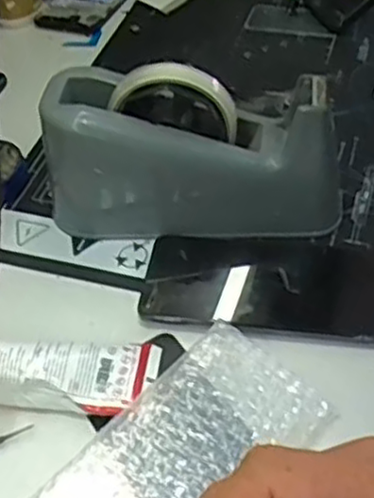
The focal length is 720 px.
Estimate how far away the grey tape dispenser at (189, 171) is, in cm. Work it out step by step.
Endpoints: (44, 154), (337, 150)
True span ≈ 20.1 cm
Span in pixels = √((337 - 44)² + (154 - 150)²) = 293 px
Distance from the camera = focal length · true span / span in pixels = 720 · 20.1 / 293 = 49.4 cm
